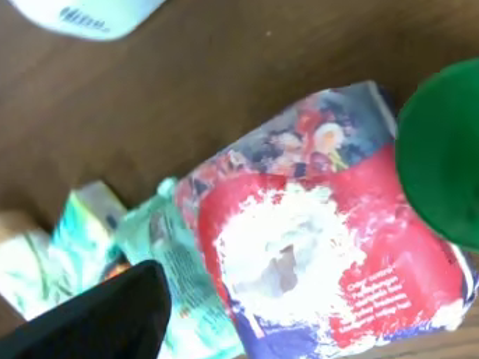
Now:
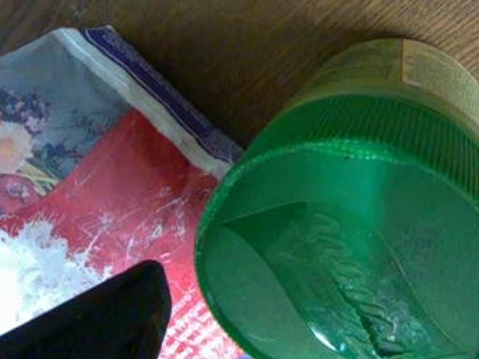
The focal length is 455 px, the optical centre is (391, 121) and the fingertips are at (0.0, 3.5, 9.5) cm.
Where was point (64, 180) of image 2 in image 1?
[351, 168]
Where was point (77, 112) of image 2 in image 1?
[371, 132]
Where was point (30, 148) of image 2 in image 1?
[340, 142]
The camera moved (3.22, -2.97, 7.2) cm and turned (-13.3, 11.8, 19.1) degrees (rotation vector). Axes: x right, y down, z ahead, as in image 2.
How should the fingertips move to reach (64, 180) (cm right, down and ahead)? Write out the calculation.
Same point in image 1: (351, 168)
Lens distortion: small
With the camera's turn undone = (351, 168) rotated by (13.3, -11.8, -19.1) degrees = (256, 90)
Parallax in x = 256 - 64 = 192 px
Pixels from centre = 256 - 391 = -135 px
Depth = (focal length * move right - pixels from centre * move ahead) / parallax = (455 * 3.22 - (-135) * 7.2) / 192 = (1465.1 - (-972)) / 192 = 2437.1 / 192 = 12.7 cm
Right of the camera = (x - centre x) * depth / focal length = (64 - 391) * 12.7 / 455 = -9.1 cm
Down from the camera = (y - centre y) * depth / focal length = (180 - 121) * 12.7 / 455 = 1.6 cm
Offset = (right, down, depth) - fingertips = (-9.1, 1.6, 12.7) - (0.0, 3.5, 9.5) = (-9.1, -1.9, 3.2) cm
If I closed now, would that point be between the fingertips? no
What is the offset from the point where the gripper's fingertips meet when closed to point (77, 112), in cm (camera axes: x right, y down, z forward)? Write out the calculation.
Same point in image 1: (371, 132)
Lens distortion: small
With the camera's turn undone = (371, 132) rotated by (13.3, -11.8, -19.1) degrees = (262, 48)
Parallax in x = 262 - 77 = 185 px
Pixels from centre = 262 - 391 = -129 px
Depth = (focal length * move right - pixels from centre * move ahead) / parallax = (455 * 3.22 - (-129) * 7.2) / 185 = (1465.1 - (-928.8)) / 185 = 2393.9 / 185 = 12.9 cm
Right of the camera = (x - centre x) * depth / focal length = (77 - 391) * 12.9 / 455 = -8.9 cm
Down from the camera = (y - centre y) * depth / focal length = (112 - 121) * 12.9 / 455 = -0.3 cm
Offset = (right, down, depth) - fingertips = (-8.9, -0.3, 12.9) - (0.0, 3.5, 9.5) = (-8.9, -3.8, 3.4) cm
If I closed now, would that point be between the fingertips? no
